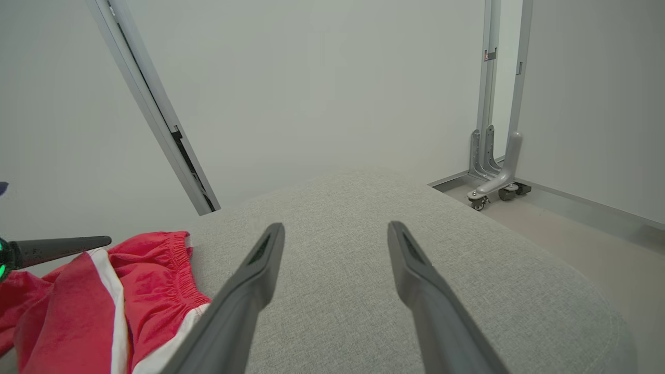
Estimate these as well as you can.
Along the optical axis, the spot at 547,128 is offset behind the spot at 72,183 by 151 mm.
Along the optical axis, the spot at 315,97 is offset behind the spot at 288,312 by 515 mm.
Along the optical axis, the spot at 529,234 is offset behind the spot at 59,192 by 152 mm.
The distance separating the spot at 547,128 and the spot at 288,312 is roughly 930 mm.
